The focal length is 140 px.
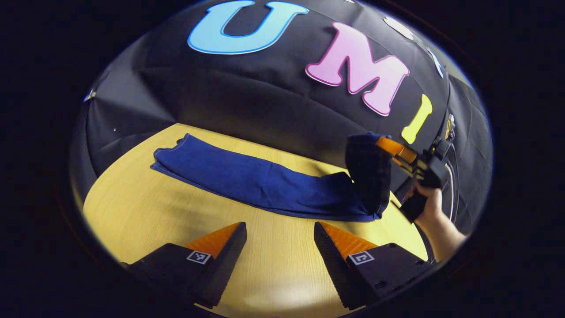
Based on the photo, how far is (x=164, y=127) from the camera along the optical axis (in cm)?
40.1

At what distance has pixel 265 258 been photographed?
0.178 metres

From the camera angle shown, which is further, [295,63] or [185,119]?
[185,119]

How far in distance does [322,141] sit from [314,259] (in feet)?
1.376

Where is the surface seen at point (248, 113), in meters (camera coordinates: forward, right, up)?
(0.413, -0.105, 0.175)

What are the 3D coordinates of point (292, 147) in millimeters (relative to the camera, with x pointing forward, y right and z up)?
(517, 39, 60)

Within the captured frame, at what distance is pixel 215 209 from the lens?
0.232 metres

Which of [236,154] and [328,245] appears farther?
[236,154]

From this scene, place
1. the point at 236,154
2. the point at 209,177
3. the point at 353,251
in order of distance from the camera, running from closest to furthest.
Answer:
1. the point at 353,251
2. the point at 209,177
3. the point at 236,154

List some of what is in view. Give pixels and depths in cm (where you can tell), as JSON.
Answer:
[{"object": "long dark blue denim jeans", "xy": [247, 181], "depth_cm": 32.8}, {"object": "bare pale wooden counter", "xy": [145, 207]}]

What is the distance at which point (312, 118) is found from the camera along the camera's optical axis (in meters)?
0.421

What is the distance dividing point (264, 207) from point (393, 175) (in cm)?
79.7

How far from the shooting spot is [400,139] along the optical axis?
0.440 metres

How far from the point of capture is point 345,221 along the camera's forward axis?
31.5cm

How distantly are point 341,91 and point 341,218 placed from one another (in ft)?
1.325

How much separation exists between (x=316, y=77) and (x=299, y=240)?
1.467 feet

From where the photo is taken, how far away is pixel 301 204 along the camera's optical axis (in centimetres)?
31.9

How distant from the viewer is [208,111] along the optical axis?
1.318ft
